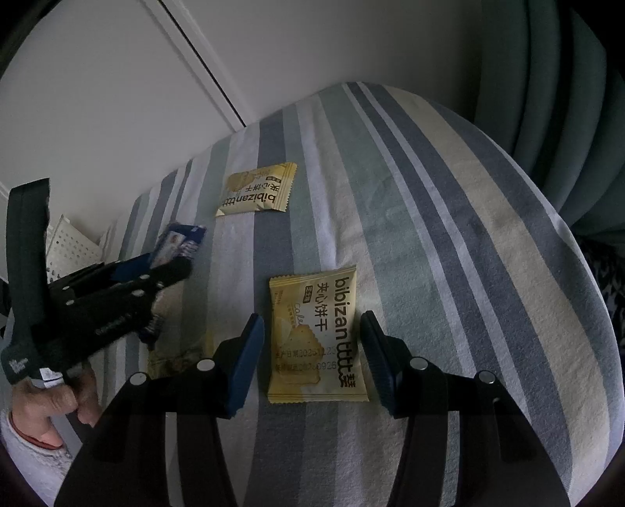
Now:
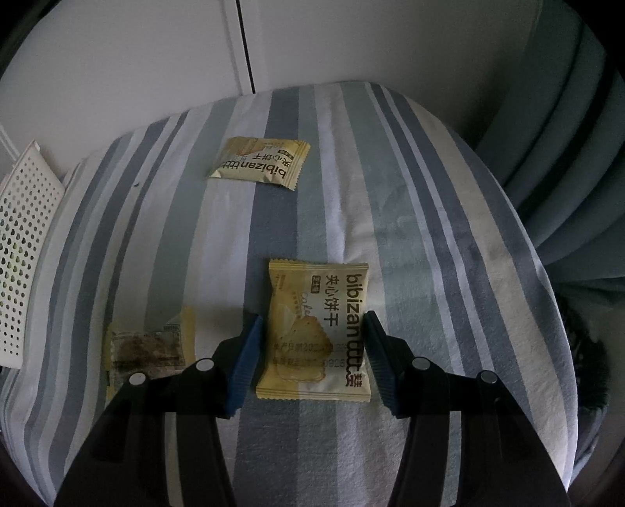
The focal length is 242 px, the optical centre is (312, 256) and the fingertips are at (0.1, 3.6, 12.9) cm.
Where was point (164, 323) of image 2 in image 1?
[190, 347]
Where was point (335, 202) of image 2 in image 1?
[324, 211]
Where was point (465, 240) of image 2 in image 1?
[463, 215]
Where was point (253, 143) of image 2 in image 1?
[245, 177]
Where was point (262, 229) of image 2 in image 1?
[263, 252]
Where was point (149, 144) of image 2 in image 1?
[165, 196]
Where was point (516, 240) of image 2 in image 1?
[525, 199]
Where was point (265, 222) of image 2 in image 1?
[264, 246]
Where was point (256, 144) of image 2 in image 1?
[247, 177]
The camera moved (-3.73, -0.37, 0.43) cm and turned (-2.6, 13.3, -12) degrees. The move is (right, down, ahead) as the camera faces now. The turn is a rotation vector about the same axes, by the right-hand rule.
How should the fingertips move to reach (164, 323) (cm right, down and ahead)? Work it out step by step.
Match in image 1: (190, 347)
Lens distortion: significant, but it mostly cancels in the depth
Without the rotation = (190, 347) rotated by (2.6, -13.3, 12) degrees = (92, 311)
Shift in x = 92 − 164 = -72 px
Pixels from centre = 92 − 312 = -220 px
Depth = (focal length × move right − pixels from centre × move ahead) / shift = (242 × (-3.73) − (-220) × 0.43) / (-72) = (-902.66 − (-94.6)) / (-72) = -808.06 / (-72) = 11.2 cm
Right of the camera ≈ -8.2 cm
Down from the camera ≈ 3.7 cm
From the fingertips = (right, down, depth) − fingertips = (-8.2, 3.7, 11.2) − (0.1, 3.6, 12.9) = (-8.3, 0.1, -1.7) cm
Between the fingers? no
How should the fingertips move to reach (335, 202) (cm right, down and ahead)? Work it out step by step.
Match in image 1: (324, 211)
Lens distortion: small
Without the rotation = (324, 211) rotated by (2.6, -13.3, 12) degrees = (278, 197)
Shift in x = 278 − 335 = -57 px
Pixels from centre = 278 − 312 = -34 px
Depth = (focal length × move right − pixels from centre × move ahead) / shift = (242 × (-3.73) − (-34) × 0.43) / (-57) = (-902.66 − (-14.62)) / (-57) = -888.04 / (-57) = 15.6 cm
Right of the camera = (x − centre x) × depth / focal length = (335 − 312) × 15.6 / 242 = 1.5 cm
Down from the camera = (y − centre y) × depth / focal length = (202 − 256) × 15.6 / 242 = -3.5 cm
From the fingertips = (right, down, depth) − fingertips = (1.5, -3.5, 15.6) − (0.1, 3.6, 12.9) = (1.4, -7.1, 2.7) cm
Between the fingers? no
